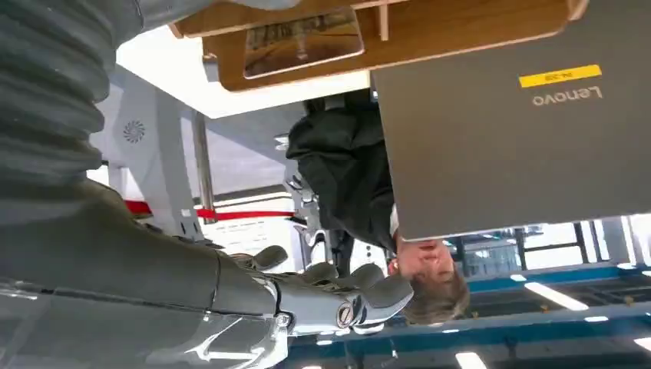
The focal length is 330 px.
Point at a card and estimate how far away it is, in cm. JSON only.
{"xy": [303, 42], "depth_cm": 15.5}
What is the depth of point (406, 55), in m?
0.184
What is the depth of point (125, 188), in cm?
365.9
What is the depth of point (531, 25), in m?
0.176
